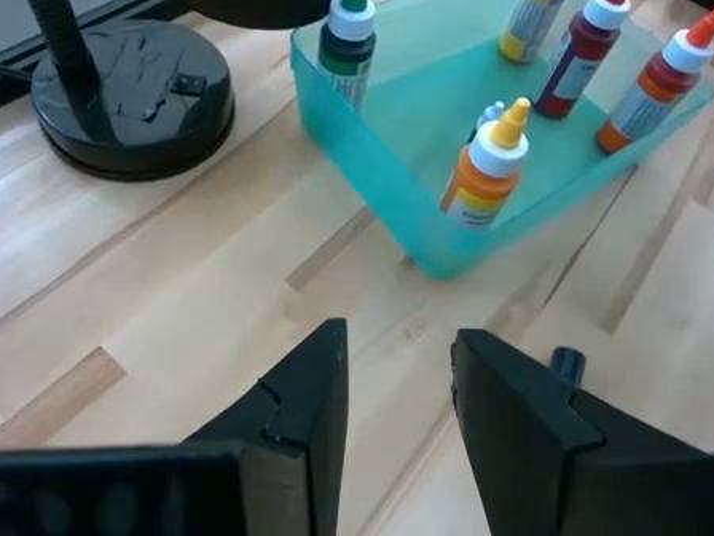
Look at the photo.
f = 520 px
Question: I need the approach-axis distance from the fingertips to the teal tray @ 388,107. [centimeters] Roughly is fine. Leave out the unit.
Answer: 31

